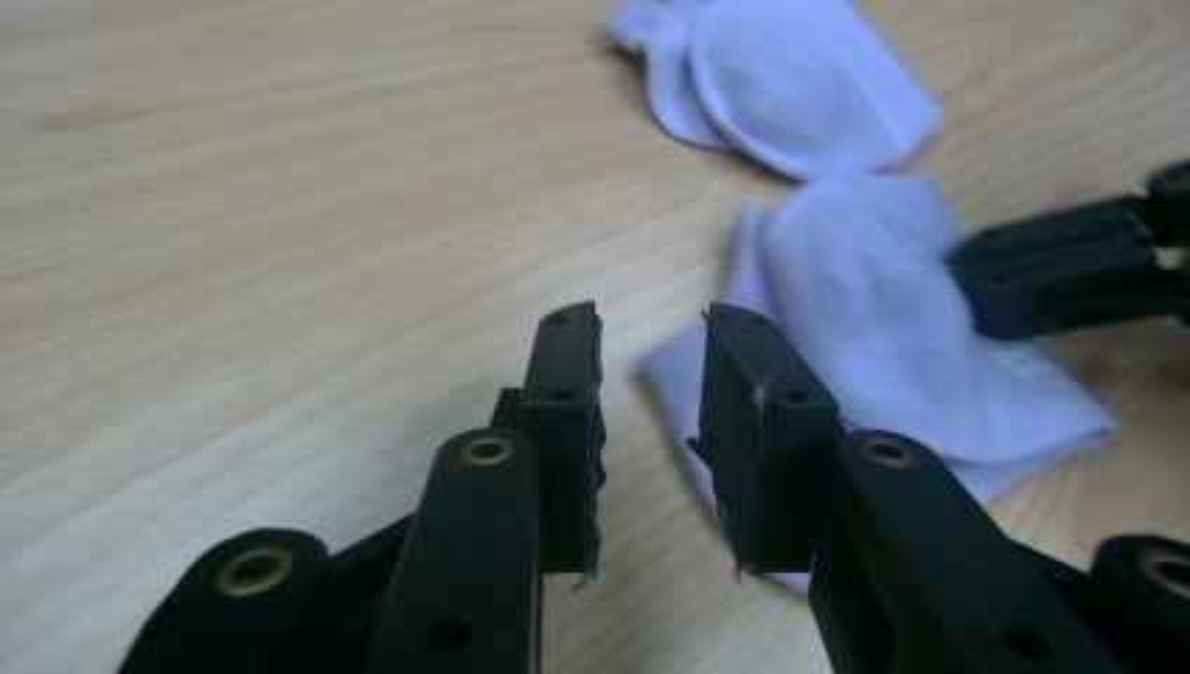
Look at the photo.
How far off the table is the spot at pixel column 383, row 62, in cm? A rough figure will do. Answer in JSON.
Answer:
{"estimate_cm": 0}
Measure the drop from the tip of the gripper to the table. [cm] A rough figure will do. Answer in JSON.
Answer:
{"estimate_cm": 3}
